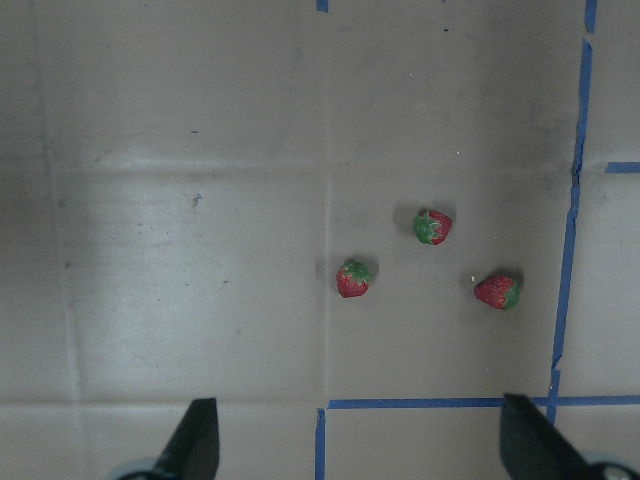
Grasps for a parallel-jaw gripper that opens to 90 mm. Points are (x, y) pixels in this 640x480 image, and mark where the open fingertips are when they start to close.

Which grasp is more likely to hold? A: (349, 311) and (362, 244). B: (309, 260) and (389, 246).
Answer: A

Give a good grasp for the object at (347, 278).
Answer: [[325, 285], [378, 268]]

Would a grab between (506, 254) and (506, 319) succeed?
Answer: Yes

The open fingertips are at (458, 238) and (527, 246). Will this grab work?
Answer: No

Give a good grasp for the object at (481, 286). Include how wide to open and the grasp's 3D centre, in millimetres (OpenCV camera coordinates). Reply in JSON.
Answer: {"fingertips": [[490, 311], [495, 263]], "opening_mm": 48, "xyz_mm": [161, 49, 445]}

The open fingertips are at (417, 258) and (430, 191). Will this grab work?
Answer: Yes

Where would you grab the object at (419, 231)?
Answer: [[413, 250], [445, 202]]

